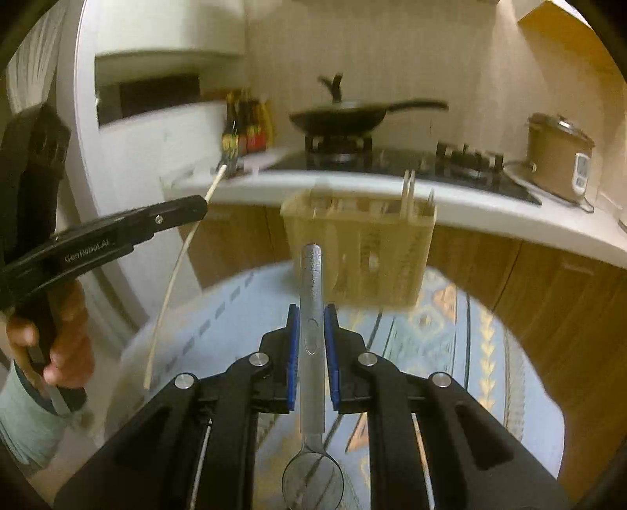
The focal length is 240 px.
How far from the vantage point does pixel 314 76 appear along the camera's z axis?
0.82 meters

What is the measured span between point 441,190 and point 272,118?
889 millimetres

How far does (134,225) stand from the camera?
0.10 meters

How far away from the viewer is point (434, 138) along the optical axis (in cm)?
79.0

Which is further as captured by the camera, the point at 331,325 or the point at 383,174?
the point at 383,174

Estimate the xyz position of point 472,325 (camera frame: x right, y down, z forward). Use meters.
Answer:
(0.222, 0.098, 0.272)

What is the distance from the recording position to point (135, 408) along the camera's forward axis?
20.8cm

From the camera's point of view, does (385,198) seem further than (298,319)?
Yes

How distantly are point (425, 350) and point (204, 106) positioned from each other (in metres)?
1.00

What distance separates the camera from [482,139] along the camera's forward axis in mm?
697

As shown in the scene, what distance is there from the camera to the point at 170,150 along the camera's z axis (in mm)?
653

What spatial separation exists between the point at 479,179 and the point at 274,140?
35.54 inches

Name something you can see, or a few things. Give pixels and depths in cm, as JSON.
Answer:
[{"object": "metal spoon", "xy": [311, 298], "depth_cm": 12.5}, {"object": "patterned blue cloth", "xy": [431, 341], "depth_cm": 27.0}]

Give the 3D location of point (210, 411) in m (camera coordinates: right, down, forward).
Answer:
(-0.034, 0.052, 0.063)

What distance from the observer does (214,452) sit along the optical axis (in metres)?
0.04

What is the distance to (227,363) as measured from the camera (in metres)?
0.28

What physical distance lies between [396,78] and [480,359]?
958mm

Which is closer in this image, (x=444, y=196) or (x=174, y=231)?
(x=444, y=196)
